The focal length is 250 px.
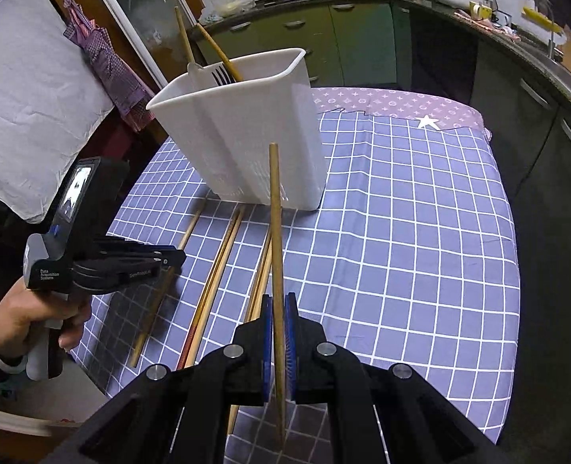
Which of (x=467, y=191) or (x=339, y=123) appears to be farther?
(x=339, y=123)

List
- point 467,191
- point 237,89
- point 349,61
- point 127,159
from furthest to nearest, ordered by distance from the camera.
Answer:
point 349,61, point 127,159, point 467,191, point 237,89

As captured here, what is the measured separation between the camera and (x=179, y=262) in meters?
0.266

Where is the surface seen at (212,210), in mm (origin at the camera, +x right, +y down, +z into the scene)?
(-94, -29, 306)

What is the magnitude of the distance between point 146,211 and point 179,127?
0.208 meters

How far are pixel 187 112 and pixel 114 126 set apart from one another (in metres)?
1.360

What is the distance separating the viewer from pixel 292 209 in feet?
0.894

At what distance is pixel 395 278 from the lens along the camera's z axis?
0.676 feet

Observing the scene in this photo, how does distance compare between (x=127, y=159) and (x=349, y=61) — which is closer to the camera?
(x=127, y=159)

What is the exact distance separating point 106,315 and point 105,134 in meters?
1.242

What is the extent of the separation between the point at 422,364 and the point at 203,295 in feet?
0.734

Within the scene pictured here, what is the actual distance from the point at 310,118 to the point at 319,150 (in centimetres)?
4.5

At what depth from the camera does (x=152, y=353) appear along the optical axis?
224mm

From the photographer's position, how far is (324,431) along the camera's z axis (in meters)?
0.152

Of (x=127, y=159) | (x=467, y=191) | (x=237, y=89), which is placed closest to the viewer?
(x=237, y=89)

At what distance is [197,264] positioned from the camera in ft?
0.883

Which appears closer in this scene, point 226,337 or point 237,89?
point 237,89

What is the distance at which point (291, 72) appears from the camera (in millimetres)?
134

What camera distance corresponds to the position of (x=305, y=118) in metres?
0.177

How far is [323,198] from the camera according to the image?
272mm

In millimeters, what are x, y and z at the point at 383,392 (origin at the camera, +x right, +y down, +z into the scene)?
(31, 49, 60)

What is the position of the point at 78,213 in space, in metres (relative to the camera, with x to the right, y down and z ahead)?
(-0.144, -0.015, 0.126)

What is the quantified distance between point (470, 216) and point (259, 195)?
0.789ft
